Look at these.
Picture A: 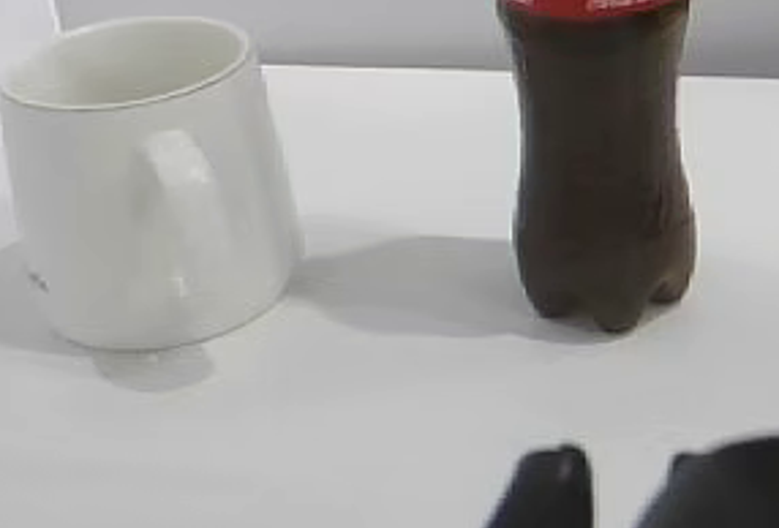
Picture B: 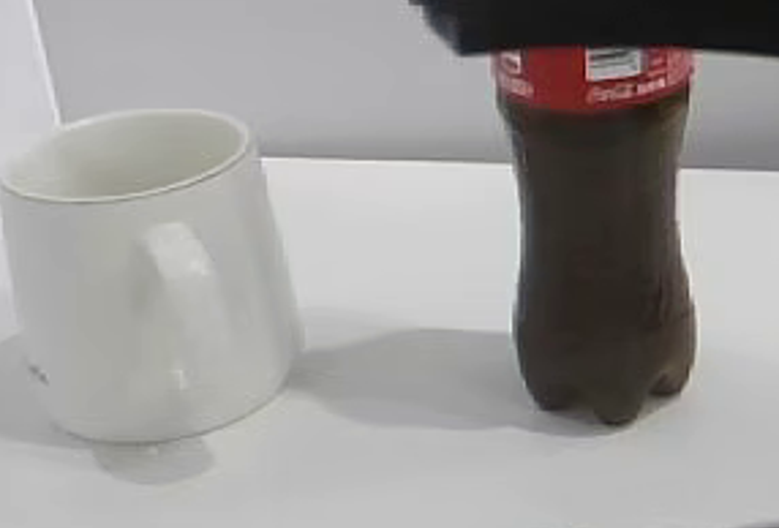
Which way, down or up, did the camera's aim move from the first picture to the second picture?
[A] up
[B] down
A
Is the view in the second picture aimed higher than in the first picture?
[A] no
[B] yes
B
